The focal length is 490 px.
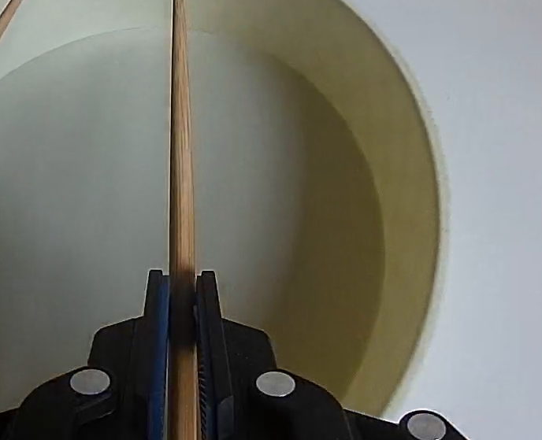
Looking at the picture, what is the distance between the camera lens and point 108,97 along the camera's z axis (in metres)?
0.235

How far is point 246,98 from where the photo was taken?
22.8 centimetres

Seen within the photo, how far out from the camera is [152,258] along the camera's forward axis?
0.198 metres

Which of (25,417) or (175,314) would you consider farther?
(175,314)

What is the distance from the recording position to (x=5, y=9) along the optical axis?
0.698 feet

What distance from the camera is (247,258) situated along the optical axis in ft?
0.644

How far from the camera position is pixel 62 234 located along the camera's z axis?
20.5cm

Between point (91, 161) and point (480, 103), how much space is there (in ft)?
0.692

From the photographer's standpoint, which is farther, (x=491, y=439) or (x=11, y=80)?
(x=11, y=80)

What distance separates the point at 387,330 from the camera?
16.1 cm

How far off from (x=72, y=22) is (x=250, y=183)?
5.73 inches

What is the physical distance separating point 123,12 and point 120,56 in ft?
0.085

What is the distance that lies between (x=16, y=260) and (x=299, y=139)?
14.2 centimetres

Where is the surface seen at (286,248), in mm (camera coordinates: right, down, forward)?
(6, 12, 197)

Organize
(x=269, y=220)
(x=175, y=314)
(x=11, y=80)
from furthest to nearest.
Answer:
(x=11, y=80) → (x=269, y=220) → (x=175, y=314)

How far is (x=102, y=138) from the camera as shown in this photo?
0.737 ft

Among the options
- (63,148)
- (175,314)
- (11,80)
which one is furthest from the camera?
(11,80)

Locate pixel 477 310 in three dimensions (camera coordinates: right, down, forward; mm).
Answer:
(96, 42, 206)

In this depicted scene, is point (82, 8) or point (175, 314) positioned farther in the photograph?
point (82, 8)

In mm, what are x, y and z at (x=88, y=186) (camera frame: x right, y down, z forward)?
(-85, -15, 214)

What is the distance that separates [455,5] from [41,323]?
30.3 cm

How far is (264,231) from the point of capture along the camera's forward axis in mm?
201

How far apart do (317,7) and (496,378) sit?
0.588 feet
